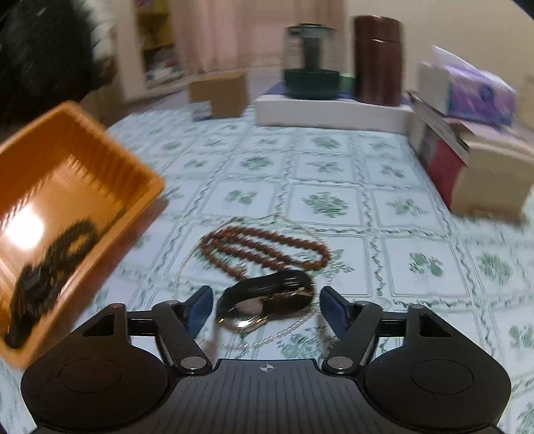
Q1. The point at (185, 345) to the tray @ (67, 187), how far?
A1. 323 mm

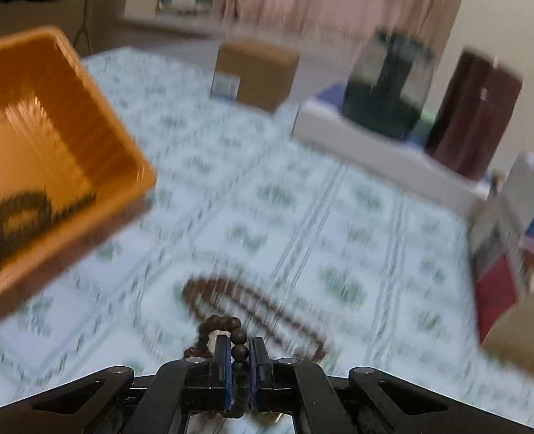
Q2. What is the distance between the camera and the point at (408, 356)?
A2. 264 mm

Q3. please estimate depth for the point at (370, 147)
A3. 505 mm

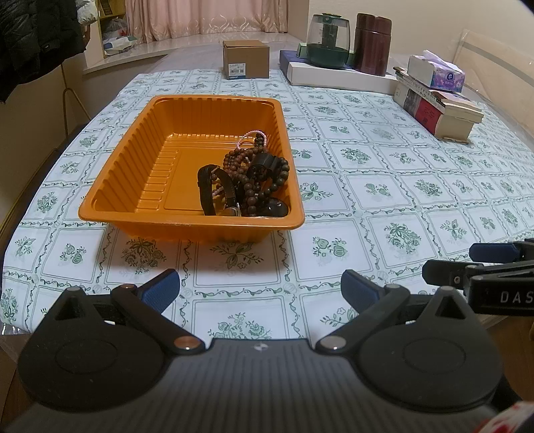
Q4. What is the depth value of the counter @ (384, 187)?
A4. 329 mm

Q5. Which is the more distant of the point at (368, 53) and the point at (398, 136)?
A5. the point at (368, 53)

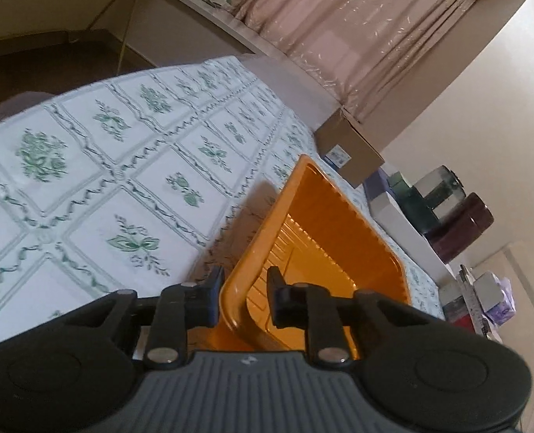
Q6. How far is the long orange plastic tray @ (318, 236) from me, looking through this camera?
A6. 354 mm

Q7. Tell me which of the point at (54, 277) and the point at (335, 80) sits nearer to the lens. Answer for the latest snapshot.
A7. the point at (54, 277)

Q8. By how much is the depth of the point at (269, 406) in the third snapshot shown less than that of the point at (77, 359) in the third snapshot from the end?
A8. 153 mm

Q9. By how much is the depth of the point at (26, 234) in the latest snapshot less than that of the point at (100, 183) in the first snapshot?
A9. 159 mm

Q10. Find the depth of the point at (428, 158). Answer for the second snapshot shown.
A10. 510 mm

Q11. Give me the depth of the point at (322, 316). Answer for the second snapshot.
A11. 281 mm

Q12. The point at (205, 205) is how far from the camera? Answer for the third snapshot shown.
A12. 237 mm

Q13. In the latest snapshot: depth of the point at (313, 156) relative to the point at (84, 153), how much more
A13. 405 mm

